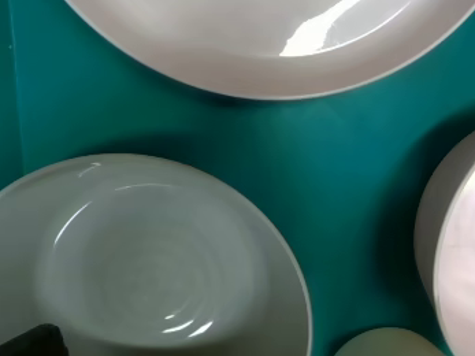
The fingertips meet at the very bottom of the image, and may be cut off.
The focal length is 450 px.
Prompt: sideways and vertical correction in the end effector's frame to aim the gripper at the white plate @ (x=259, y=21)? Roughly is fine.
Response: Left: 1 cm, up: 6 cm.

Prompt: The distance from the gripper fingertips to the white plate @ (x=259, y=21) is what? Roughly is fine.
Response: About 12 cm.

